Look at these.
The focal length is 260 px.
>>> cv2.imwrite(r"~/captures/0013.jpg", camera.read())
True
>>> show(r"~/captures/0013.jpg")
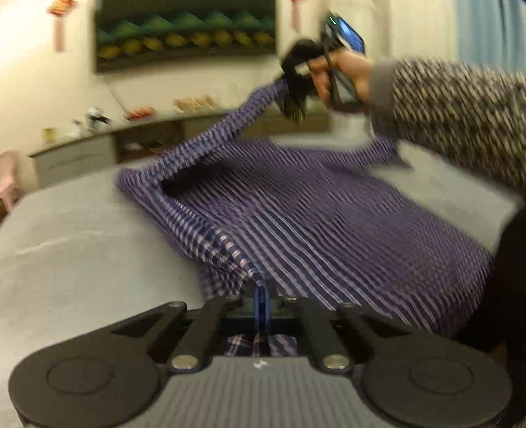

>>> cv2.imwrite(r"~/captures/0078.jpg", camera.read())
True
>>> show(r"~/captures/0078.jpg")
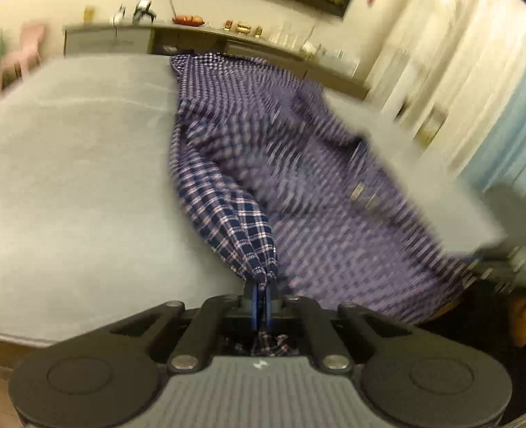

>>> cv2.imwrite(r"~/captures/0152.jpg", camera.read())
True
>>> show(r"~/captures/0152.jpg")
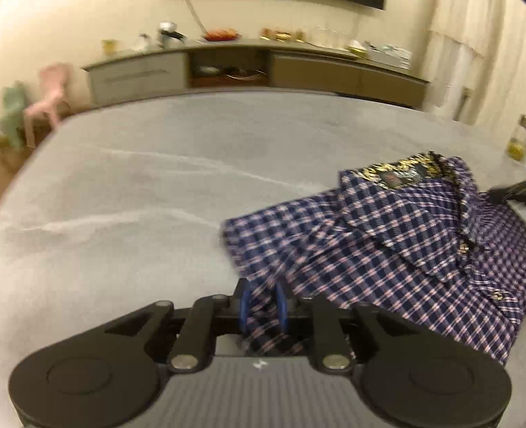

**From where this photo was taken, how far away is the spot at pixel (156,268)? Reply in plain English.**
The distance between the lens and the spot at pixel (156,268) is 0.18m.

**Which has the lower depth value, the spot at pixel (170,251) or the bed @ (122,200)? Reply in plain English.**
Of the spot at pixel (170,251) and the bed @ (122,200), nearest the camera position is the spot at pixel (170,251).

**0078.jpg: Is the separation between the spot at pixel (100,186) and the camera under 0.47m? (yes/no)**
Yes.

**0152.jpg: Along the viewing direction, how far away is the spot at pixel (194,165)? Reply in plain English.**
From the lens, the spot at pixel (194,165) is about 0.28m away.

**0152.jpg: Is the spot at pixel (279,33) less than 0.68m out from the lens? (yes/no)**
No.

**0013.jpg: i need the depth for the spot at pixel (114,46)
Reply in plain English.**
The distance between the camera and the spot at pixel (114,46) comes out to 1.37m.

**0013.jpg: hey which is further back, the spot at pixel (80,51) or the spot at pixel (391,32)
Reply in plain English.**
Of the spot at pixel (80,51) and the spot at pixel (391,32), the more remote from the camera is the spot at pixel (391,32).

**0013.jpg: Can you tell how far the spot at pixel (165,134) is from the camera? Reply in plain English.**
The spot at pixel (165,134) lies at roughly 1.80m from the camera.

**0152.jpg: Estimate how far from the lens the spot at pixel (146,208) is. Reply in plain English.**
The camera sees the spot at pixel (146,208) at a depth of 0.23m.

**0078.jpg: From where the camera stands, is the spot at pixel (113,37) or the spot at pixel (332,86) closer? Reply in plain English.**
Of the spot at pixel (113,37) and the spot at pixel (332,86), the camera is closer to the spot at pixel (113,37).

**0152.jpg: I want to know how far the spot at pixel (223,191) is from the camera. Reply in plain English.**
Looking through the camera, the spot at pixel (223,191) is about 0.25m away.

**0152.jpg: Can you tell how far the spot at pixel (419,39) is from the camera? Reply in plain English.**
Seen from the camera, the spot at pixel (419,39) lies at a depth of 1.47m.

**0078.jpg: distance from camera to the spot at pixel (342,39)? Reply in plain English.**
The camera sees the spot at pixel (342,39) at a depth of 1.83m.

